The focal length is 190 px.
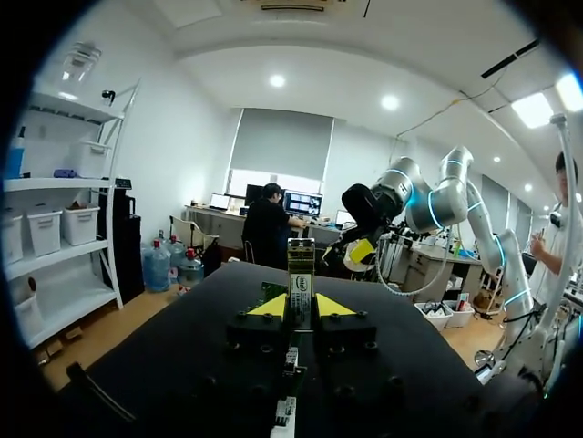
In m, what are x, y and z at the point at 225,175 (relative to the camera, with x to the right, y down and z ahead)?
(-1.336, -0.841, 3.155)

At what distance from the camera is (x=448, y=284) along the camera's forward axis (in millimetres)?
1642

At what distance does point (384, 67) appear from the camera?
1.361 metres

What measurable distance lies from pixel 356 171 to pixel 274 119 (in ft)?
5.471

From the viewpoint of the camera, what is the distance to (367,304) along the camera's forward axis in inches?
20.86

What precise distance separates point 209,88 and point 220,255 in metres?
2.495

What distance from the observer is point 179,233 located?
75.04 inches

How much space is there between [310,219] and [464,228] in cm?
269.0

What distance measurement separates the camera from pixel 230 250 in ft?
10.411

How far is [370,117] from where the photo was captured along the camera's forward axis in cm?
257.8

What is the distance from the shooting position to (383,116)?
2.420m

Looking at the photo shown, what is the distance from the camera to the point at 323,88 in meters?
2.082

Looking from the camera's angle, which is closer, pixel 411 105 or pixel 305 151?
pixel 411 105

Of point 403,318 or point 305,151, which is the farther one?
point 305,151

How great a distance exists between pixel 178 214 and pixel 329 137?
8.674 ft

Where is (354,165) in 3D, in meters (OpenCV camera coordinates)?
(0.897, -0.949, 2.990)

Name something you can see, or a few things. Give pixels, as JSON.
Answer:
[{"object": "module", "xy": [301, 278]}]

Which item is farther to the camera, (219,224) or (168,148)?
(219,224)
